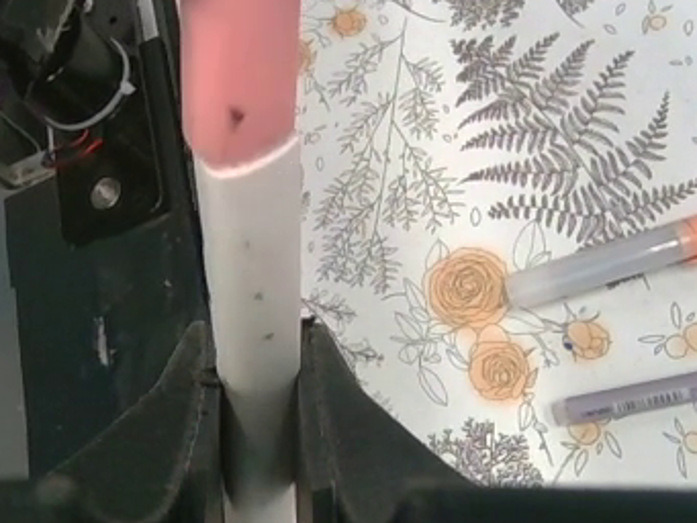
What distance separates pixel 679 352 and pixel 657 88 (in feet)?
0.413

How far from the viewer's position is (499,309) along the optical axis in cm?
37.5

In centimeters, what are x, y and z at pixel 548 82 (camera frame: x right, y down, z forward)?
(9.8, -8.9, 40.5)

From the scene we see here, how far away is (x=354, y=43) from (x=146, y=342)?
0.202m

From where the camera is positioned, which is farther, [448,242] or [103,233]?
[103,233]

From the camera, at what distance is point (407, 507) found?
1.40 inches

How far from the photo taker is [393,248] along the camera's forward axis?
0.401 m

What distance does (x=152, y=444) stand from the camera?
86 millimetres

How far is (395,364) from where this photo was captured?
0.381m

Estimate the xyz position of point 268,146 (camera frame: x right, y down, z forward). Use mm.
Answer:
(-9, -13, 89)

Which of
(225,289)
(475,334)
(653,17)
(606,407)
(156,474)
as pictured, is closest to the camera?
(156,474)

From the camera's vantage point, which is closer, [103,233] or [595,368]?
[595,368]

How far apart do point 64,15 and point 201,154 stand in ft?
1.138

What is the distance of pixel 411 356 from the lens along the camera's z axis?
381mm

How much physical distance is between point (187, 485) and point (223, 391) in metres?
0.034

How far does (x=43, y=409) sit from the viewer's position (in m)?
0.433

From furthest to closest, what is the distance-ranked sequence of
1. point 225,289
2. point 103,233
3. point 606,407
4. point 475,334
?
point 103,233
point 475,334
point 606,407
point 225,289

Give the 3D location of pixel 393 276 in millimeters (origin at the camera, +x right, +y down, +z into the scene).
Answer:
(21, 7, 396)

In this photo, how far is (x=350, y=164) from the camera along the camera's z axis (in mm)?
425

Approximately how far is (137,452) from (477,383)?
0.972ft

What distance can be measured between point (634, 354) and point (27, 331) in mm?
324

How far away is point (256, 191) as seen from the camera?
0.093m

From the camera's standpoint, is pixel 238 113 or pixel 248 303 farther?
pixel 248 303
